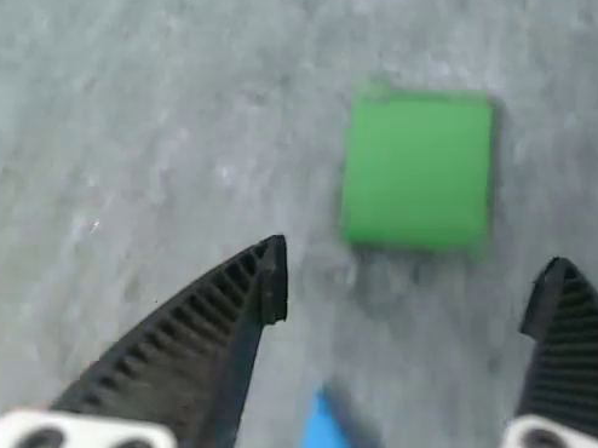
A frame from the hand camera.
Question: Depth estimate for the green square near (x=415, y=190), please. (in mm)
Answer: 140 millimetres.

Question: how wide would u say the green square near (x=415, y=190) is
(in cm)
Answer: 3.7 centimetres.

